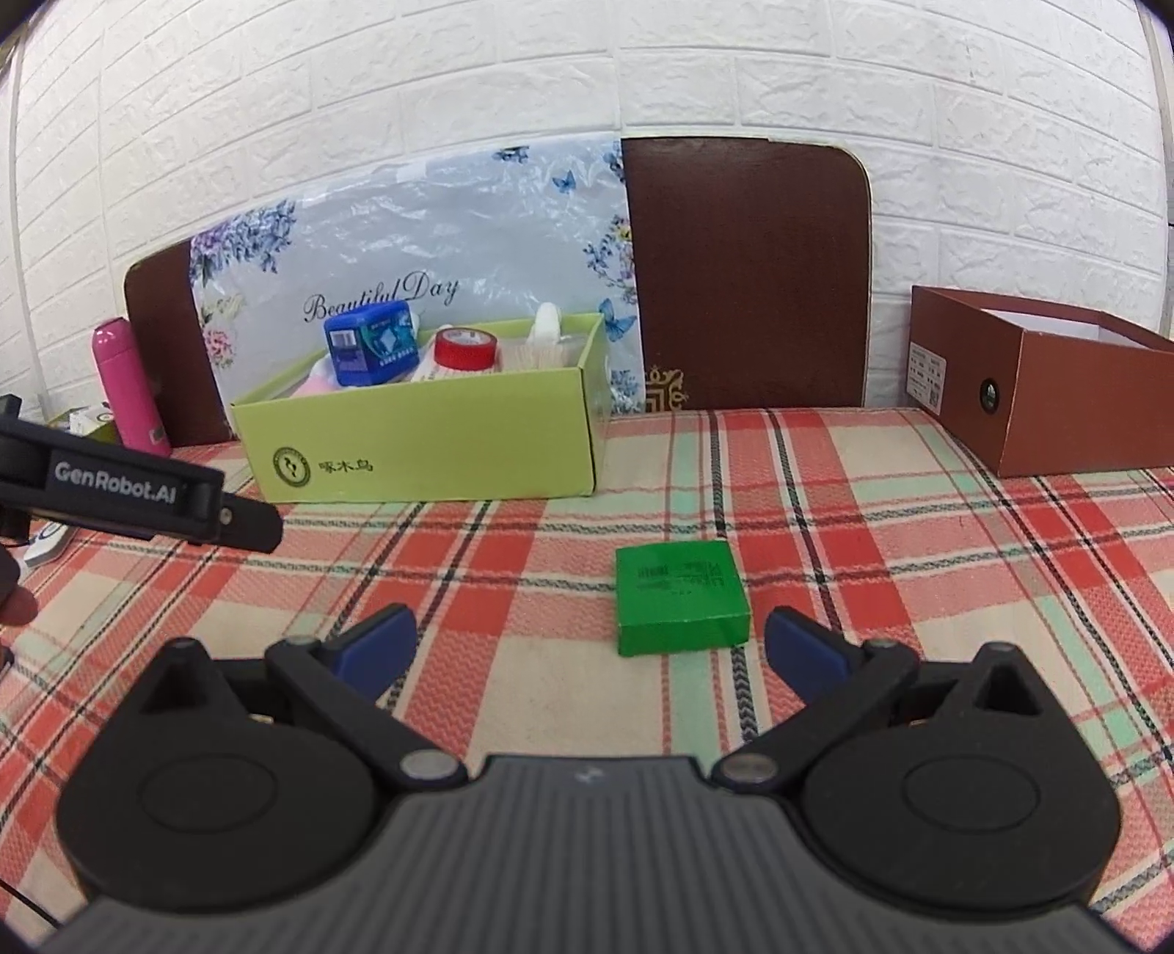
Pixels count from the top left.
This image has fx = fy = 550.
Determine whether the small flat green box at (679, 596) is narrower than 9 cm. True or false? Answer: true
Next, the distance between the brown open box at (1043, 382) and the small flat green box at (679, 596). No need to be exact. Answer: about 30 cm
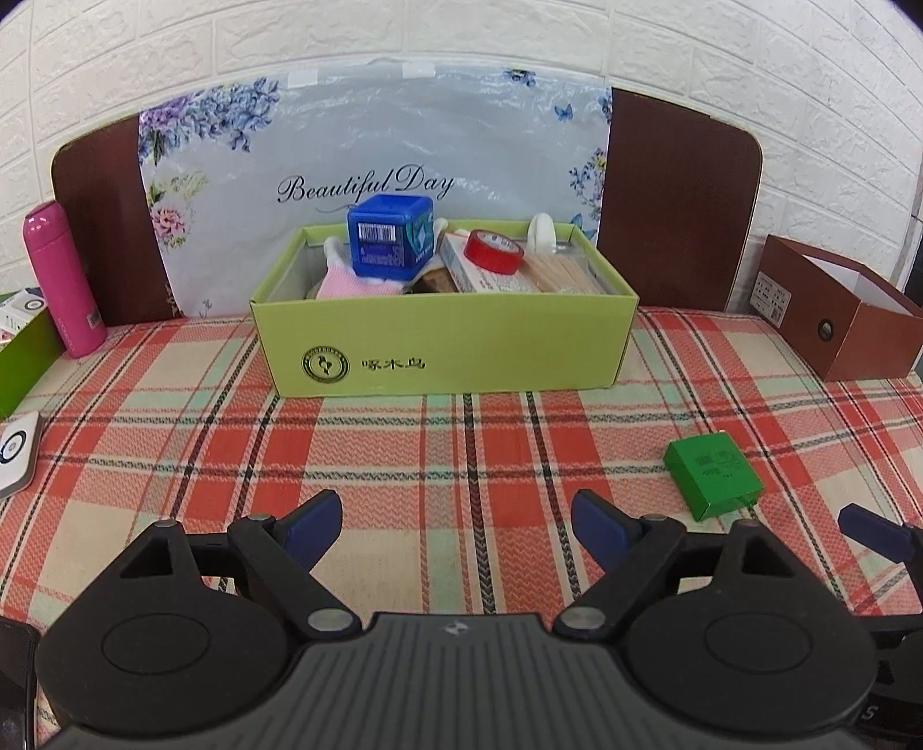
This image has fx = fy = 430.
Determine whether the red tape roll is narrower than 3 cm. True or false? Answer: false
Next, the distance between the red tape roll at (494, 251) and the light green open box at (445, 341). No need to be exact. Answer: about 8 cm
